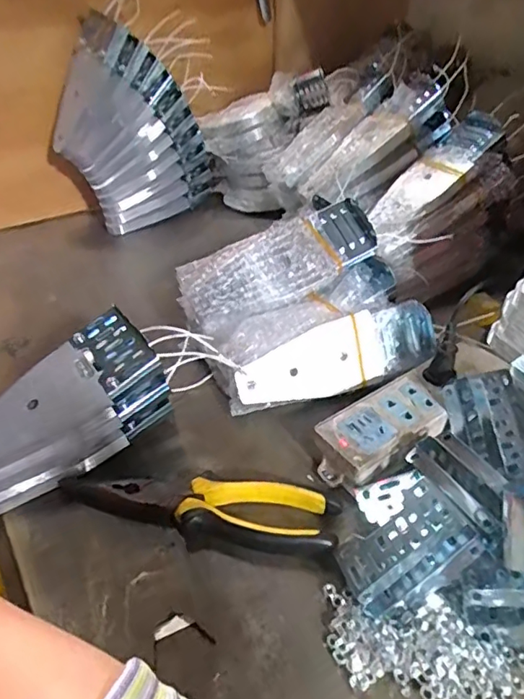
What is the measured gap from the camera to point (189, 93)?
0.688 metres

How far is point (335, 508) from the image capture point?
0.358 meters

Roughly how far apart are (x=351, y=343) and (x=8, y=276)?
0.437 metres

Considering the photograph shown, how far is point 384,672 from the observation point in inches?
11.36

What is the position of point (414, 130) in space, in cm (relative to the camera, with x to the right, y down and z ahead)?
(16.4, -23.5, 56.6)

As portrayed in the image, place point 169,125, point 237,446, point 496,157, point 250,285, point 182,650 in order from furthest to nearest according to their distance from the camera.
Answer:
point 169,125 > point 496,157 > point 250,285 > point 237,446 > point 182,650

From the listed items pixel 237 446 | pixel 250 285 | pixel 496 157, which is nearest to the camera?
pixel 237 446

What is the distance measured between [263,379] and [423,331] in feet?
0.502

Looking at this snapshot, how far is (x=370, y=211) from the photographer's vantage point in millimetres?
568

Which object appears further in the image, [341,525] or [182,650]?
[341,525]

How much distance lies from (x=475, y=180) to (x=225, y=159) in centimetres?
34.4

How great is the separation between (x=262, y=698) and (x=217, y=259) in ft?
1.146

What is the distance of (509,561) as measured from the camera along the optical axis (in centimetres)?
30.5

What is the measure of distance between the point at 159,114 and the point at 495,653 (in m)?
0.657

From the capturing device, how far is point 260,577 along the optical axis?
33.5 cm

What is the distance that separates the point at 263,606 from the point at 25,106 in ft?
1.963

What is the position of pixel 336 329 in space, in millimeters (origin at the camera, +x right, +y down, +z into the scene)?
(63, -17, 448)

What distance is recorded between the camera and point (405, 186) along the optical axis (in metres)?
0.545

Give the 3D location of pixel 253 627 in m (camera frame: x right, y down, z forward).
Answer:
(-0.005, 0.163, 0.309)

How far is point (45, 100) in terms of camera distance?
0.654 meters

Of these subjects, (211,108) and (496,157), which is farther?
(211,108)

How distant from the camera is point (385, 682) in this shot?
286 mm

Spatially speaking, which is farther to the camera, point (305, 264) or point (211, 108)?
point (211, 108)
